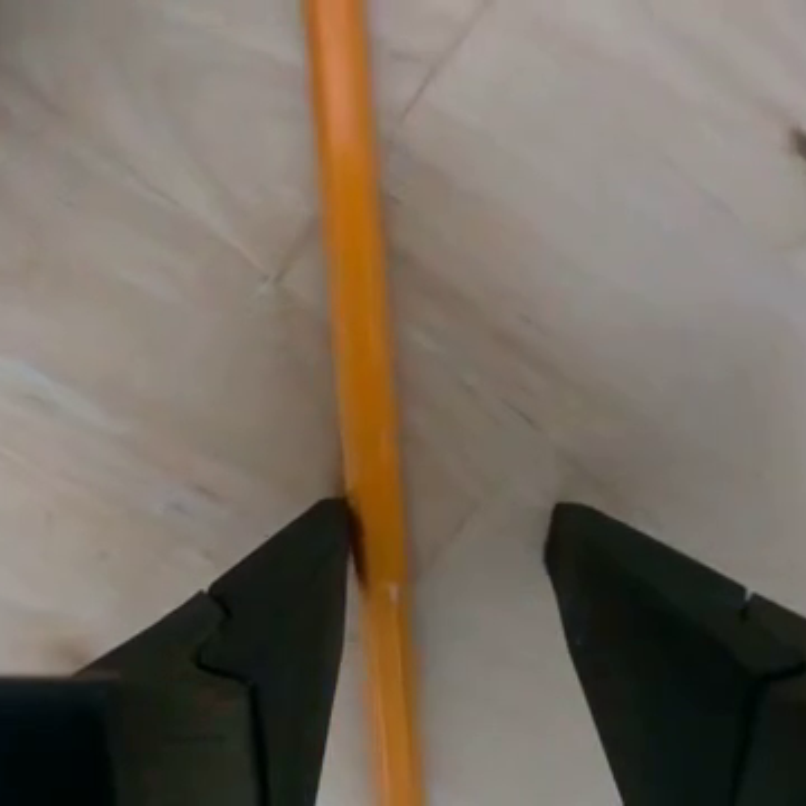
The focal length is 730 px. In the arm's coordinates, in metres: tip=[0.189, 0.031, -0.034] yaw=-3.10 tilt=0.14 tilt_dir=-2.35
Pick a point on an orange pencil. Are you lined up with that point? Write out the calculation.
Orange pencil: at (348, 267)
Where the gripper would land: (449, 530)
Offset right in the image: about -0.015 m
Offset up in the image: about 0.041 m
Image right, in the arm's axes = (cos(yaw), sin(yaw)) = (cos(-3.10), sin(-3.10)) = (-0.999, -0.042)
Image up, in the arm's axes = (-sin(yaw), cos(yaw)) = (0.042, -0.999)
Move = offset right * image right + offset up * image up = -0.015 * (-0.999, -0.042) + 0.041 * (0.042, -0.999) = (0.017, -0.040) m
New position = tip + move = (0.189, 0.031) + (0.017, -0.040) = (0.206, -0.009) m
Length of the move = sqrt(0.017^2 + (-0.040)^2) = 0.043 m
Lined up (within 0.02 m)? 0.043 >= 0.02, so no
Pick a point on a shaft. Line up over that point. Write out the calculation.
Shaft: at (366, 504)
Where the gripper would land: (449, 530)
Offset right in the image: about -0.014 m
Offset up in the image: about 0.012 m
Image right, in the arm's axes = (cos(yaw), sin(yaw)) = (cos(-3.10), sin(-3.10)) = (-0.999, -0.042)
Image up, in the arm's axes = (-sin(yaw), cos(yaw)) = (0.042, -0.999)
Move = offset right * image right + offset up * image up = -0.014 * (-0.999, -0.042) + 0.012 * (0.042, -0.999) = (0.014, -0.011) m
New position = tip + move = (0.189, 0.031) + (0.014, -0.011) = (0.203, 0.020) m
Length of the move = sqrt(0.014^2 + (-0.011)^2) = 0.018 m
Lined up already (within 0.02 m)? 0.018 < 0.02, so yes
